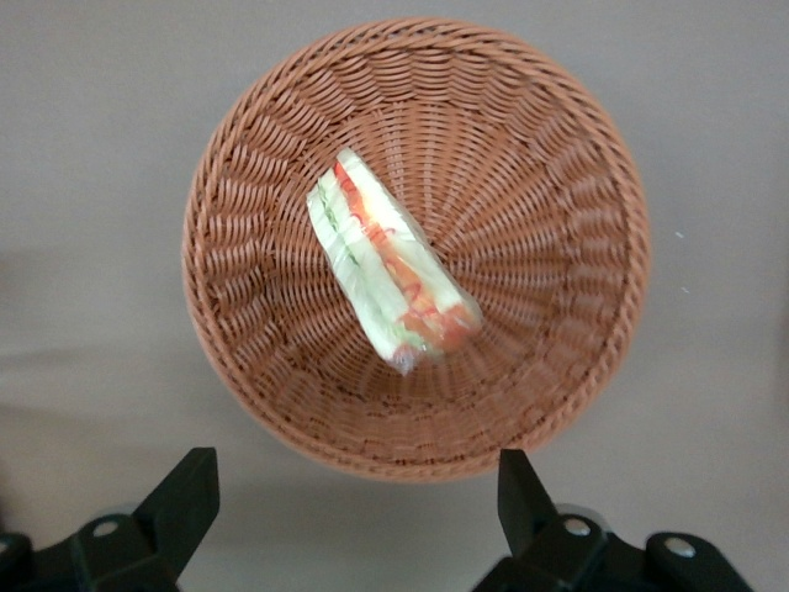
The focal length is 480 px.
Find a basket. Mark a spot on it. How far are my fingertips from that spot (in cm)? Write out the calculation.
Where the fingertips would meet: at (362, 455), depth ≈ 16.3 cm
Basket: at (247, 321), depth ≈ 33.1 cm
Ahead = object depth - fingertip depth = 33.1 - 16.3 = 16.8 cm
Right of the fingertips ≈ -9.2 cm
Down from the fingertips ≈ -3.9 cm
Distance = √(ahead² + right² + down²) = √(16.8² + (-9.2)² + (-3.9)²) = 19.5 cm
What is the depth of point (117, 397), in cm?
37.7
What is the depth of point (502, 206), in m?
0.323
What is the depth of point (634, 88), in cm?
32.2
